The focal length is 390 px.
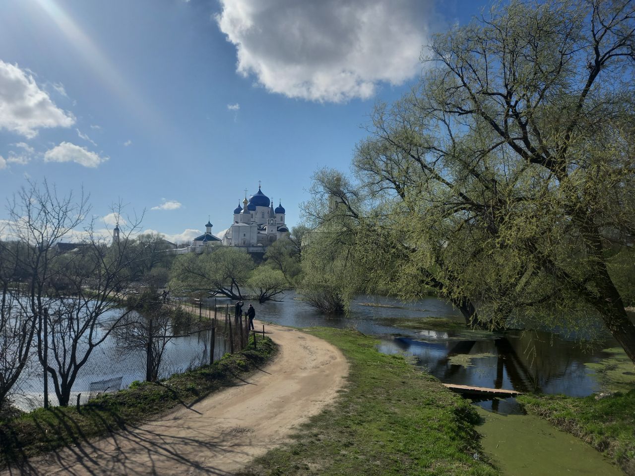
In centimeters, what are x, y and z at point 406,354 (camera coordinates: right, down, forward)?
(360, 475, 1596)

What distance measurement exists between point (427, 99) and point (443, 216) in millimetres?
4676

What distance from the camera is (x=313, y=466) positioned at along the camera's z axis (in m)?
5.68

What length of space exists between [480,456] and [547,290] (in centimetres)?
380

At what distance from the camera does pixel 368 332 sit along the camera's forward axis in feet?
72.2

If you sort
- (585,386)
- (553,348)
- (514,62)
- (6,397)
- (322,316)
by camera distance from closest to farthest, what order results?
1. (6,397)
2. (514,62)
3. (585,386)
4. (553,348)
5. (322,316)

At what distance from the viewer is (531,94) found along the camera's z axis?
8.86 m

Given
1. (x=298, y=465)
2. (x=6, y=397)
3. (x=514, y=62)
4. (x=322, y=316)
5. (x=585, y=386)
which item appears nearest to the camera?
(x=298, y=465)

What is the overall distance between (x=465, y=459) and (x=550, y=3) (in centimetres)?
978

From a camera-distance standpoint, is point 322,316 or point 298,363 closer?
point 298,363

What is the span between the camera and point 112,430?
6.65m

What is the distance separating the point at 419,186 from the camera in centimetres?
1044

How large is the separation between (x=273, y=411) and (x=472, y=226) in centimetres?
578

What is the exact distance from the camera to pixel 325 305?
98.9 feet

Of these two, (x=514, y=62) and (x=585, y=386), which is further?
(x=585, y=386)

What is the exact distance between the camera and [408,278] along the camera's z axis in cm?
1068

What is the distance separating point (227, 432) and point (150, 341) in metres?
4.88

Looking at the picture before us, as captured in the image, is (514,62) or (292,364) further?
(292,364)

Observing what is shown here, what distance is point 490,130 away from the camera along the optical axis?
10633 mm

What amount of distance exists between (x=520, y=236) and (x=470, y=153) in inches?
166

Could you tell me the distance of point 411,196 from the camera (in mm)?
10391

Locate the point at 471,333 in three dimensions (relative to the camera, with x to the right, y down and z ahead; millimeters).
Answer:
(8487, 5306, 21719)

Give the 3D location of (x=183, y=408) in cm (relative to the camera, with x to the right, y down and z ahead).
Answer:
(-269, 344, 790)
